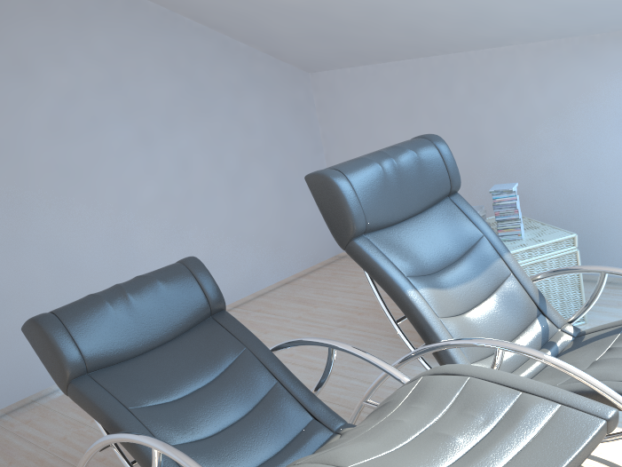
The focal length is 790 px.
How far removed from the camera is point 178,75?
17.3 feet

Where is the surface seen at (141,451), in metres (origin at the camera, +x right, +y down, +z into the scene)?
(-0.56, 0.72, 2.67)

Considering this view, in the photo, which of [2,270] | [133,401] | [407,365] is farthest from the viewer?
[2,270]

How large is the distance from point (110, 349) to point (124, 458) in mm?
407

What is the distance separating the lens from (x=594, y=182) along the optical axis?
15.1 ft

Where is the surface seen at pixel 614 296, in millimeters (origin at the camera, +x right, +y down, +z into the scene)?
(1768, 371, 4506)

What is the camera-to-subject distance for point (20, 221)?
15.2 feet

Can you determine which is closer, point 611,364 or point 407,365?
point 611,364

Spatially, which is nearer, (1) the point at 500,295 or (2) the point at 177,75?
(1) the point at 500,295

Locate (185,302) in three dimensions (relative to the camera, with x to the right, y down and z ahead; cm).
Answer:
(-50, 28, 322)

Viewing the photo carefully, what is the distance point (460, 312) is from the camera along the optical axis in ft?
10.1

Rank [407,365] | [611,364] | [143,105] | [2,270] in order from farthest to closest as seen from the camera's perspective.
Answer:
[143,105], [2,270], [407,365], [611,364]

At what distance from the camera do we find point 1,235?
15.0 feet

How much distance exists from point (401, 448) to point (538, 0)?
2.81m

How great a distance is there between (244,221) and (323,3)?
1773 millimetres

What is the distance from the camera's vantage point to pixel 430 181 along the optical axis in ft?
11.0

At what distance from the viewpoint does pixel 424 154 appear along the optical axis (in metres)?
3.36

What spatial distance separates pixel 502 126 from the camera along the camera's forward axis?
4.94m

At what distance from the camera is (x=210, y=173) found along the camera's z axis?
5.50 meters

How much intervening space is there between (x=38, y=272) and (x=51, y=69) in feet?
3.90

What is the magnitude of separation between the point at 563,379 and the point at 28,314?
10.5 ft

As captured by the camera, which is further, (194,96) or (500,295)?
(194,96)

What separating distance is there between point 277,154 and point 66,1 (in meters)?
1.85
